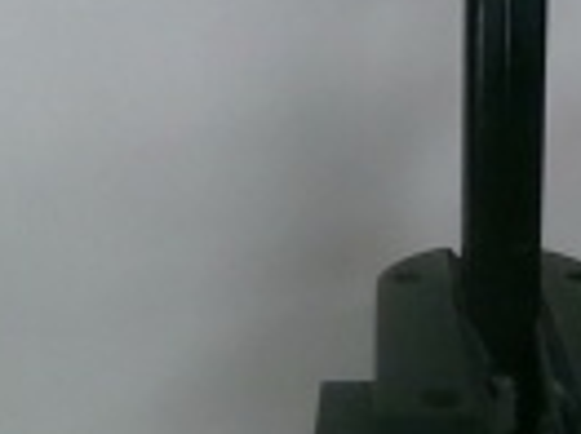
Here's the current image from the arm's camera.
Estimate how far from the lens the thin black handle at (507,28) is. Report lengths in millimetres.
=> 86
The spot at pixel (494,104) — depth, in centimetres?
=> 8.8
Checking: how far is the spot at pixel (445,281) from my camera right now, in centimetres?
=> 10.7
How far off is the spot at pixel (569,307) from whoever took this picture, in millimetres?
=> 93
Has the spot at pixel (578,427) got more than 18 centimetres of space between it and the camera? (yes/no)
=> no
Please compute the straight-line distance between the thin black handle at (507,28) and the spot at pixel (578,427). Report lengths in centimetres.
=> 3.6
